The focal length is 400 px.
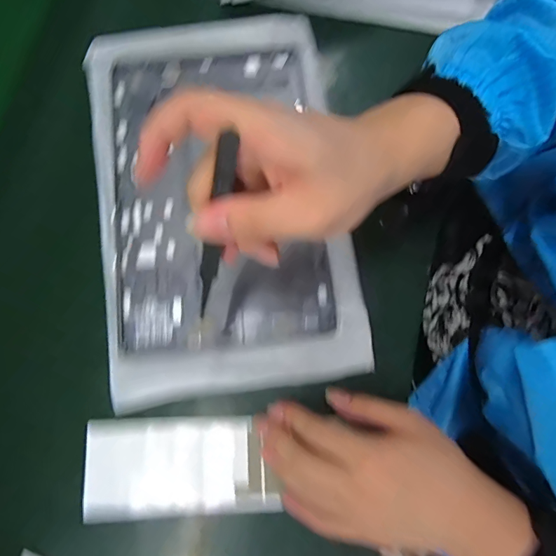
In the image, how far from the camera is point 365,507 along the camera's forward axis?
0.26 metres

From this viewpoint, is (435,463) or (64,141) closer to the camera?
(435,463)

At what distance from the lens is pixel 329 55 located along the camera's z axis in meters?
0.36

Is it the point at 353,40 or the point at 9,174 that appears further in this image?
the point at 9,174

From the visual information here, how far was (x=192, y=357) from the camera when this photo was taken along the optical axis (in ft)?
1.02

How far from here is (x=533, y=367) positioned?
227 millimetres

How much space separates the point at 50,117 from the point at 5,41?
108 millimetres

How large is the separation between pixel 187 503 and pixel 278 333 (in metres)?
0.14

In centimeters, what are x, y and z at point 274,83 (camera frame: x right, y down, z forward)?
(-0.3, -17.4, 35.2)

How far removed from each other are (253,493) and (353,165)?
247 mm

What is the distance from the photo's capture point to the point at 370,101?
0.35 m

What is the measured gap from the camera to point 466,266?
41.1 cm

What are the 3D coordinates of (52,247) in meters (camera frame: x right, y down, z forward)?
(-0.332, -0.046, 0.592)

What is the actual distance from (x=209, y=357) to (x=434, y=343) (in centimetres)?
23.8

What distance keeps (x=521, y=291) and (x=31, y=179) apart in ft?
2.09

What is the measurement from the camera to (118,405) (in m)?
0.30

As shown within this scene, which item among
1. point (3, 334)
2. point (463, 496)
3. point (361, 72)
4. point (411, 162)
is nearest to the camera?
point (411, 162)

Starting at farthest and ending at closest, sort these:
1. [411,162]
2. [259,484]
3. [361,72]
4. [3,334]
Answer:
[3,334] > [361,72] > [259,484] > [411,162]

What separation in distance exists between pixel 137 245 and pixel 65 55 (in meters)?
0.47

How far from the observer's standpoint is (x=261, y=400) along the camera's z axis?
30.7 cm

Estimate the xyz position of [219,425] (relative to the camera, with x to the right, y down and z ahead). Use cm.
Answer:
(-4.5, 11.3, 31.4)

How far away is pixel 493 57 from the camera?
0.24 metres

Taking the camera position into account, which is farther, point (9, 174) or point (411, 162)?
point (9, 174)
